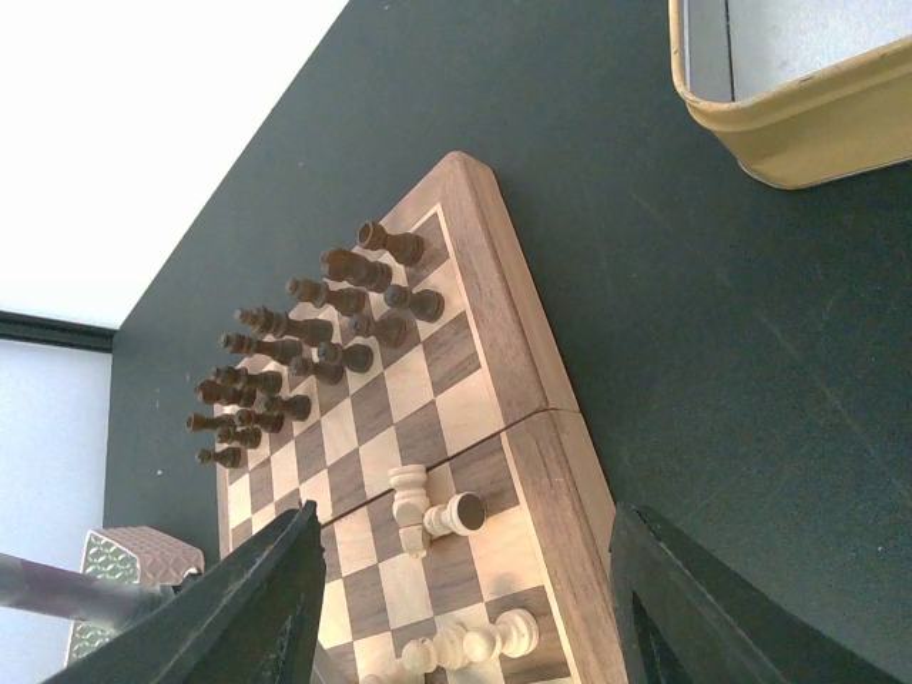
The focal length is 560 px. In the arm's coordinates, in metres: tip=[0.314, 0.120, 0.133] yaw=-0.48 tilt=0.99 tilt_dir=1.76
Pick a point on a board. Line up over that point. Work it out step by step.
Board: at (476, 385)
Going straight down, the gripper lands at: (730, 515)
Gap right in the image ≈ -0.089 m
Gap up in the image ≈ 0.052 m
Image right, in the arm's axes = (cos(yaw), sin(yaw)) = (cos(-0.48), sin(-0.48)) = (0.887, -0.462)
Image up, in the arm's axes = (-sin(yaw), cos(yaw)) = (0.462, 0.887)
Move = gap right * image right + gap up * image up = -0.089 * (0.887, -0.462) + 0.052 * (0.462, 0.887) = (-0.055, 0.087) m
Goal = tip + move = (0.314, 0.120) + (-0.055, 0.087) = (0.259, 0.207) m
Distance to move = sqrt((-0.055)^2 + 0.087^2) = 0.103 m
Lined up already (within 0.02 m)? 0.103 >= 0.02, so no
